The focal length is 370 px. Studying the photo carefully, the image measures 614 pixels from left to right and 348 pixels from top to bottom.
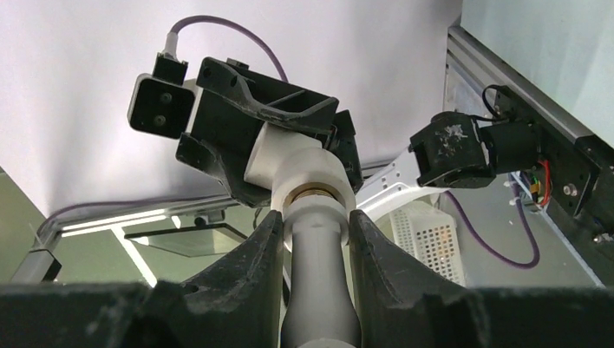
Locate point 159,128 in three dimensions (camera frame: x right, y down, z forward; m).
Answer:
(-0.113, -0.035, 0.289)

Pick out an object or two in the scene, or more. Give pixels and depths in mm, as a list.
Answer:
- fitting (297, 164): 165 mm

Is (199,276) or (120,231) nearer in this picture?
(199,276)

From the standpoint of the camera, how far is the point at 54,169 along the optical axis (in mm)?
804

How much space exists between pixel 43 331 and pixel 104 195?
0.936m

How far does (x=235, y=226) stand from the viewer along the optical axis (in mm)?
899

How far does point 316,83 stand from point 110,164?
472 millimetres

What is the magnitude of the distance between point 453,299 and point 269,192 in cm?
15.6

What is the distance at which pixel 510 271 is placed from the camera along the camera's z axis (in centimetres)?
59.2

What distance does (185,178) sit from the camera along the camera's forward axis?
0.846 metres

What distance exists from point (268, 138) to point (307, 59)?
0.548 metres

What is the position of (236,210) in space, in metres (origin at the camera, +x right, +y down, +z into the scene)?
(-0.164, 0.084, 0.876)

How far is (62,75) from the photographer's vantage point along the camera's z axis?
0.678 metres

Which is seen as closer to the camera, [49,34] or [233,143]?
[233,143]

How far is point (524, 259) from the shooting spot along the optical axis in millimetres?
536

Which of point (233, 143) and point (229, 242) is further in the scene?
point (229, 242)

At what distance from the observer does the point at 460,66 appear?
649 mm

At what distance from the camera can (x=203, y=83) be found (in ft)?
0.835
